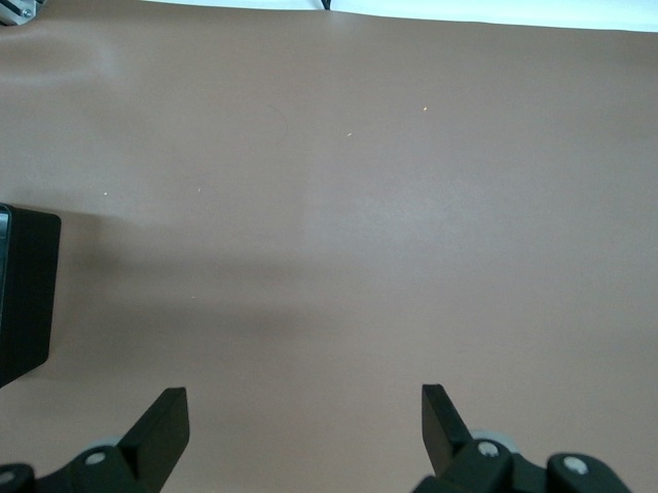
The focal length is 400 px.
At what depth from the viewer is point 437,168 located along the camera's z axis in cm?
56.2

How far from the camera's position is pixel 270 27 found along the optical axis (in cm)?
56.2

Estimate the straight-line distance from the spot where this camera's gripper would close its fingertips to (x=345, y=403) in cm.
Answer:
44.5

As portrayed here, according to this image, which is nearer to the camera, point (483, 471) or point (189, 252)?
point (483, 471)

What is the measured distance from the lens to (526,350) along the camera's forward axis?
1.858 ft

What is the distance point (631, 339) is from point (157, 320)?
0.683 metres

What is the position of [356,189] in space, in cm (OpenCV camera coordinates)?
(3.5, -8.3, 56.6)

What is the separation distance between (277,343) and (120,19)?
0.521 m

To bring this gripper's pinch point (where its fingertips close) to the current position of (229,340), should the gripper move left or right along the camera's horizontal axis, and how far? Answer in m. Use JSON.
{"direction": "left", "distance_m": 0.137}

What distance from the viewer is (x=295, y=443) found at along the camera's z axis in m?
0.579

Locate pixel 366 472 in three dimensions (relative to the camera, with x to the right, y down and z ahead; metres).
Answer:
(0.051, 0.329, 0.577)

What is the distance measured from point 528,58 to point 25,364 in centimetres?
81.5

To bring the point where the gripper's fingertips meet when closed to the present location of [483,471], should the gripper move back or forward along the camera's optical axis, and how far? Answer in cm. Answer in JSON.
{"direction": "back", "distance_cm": 6.9}

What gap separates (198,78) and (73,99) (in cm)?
18.8

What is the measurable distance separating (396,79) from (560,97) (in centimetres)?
23.2

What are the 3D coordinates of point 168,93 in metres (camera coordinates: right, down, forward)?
(-0.236, -0.222, 0.569)

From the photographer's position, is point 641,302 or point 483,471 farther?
point 641,302

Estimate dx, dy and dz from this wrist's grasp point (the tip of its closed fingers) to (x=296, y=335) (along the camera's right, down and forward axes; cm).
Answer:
(-4.0, 6.6, 41.2)

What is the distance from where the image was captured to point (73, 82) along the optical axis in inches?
22.57

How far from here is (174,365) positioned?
1.911 feet

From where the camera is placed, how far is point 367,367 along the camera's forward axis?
57.4 cm

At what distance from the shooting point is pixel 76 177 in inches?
22.76

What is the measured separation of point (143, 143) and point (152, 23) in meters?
0.173

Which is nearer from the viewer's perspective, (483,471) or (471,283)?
(483,471)

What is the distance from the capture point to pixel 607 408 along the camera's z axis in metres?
0.565
